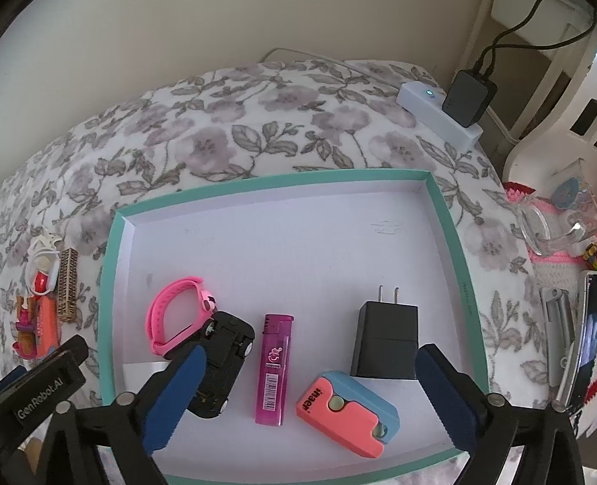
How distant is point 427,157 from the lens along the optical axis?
25.2cm

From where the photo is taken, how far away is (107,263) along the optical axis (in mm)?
180

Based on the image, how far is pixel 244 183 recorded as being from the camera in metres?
0.204

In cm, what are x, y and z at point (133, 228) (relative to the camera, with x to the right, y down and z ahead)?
(-16.5, -1.9, 22.1)

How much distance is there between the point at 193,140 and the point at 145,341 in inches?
8.67

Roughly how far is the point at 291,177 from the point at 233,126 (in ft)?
0.419

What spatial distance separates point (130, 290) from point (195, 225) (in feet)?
0.285

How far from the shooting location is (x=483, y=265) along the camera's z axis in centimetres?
19.7

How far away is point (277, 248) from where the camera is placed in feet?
0.680

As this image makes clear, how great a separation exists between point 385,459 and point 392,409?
0.049 metres

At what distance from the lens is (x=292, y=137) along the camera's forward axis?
264 millimetres

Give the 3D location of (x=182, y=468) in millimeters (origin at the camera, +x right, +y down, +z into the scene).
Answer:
(-98, 178, 131)

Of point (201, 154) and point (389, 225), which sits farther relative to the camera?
point (201, 154)

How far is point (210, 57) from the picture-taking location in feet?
1.144

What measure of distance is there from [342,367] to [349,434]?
0.051 metres

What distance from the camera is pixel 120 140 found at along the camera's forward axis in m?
0.293

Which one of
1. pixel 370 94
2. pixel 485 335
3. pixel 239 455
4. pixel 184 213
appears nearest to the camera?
pixel 239 455

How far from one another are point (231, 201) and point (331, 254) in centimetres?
9.8

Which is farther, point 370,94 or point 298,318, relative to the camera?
point 370,94

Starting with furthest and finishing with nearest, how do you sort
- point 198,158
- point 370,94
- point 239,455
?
point 370,94
point 198,158
point 239,455

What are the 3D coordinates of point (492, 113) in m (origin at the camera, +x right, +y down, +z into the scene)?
(0.310, -0.223, 0.293)

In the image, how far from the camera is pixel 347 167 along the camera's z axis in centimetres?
24.5

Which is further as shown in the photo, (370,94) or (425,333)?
(370,94)
